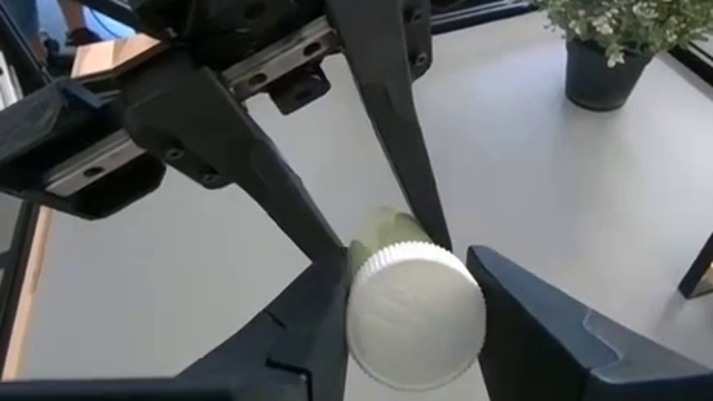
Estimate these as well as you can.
Prompt: i need the depth for the spot at pixel 120,318
Use inches.
Response: 16.6

Prompt: Please give distance of the spot at pixel 120,318 from the spot at pixel 672,6. Use inches.
Response: 20.4

Prompt: How far does the spot at pixel 368,73 lie from the point of view of this shot? Use inches.
Response: 5.1

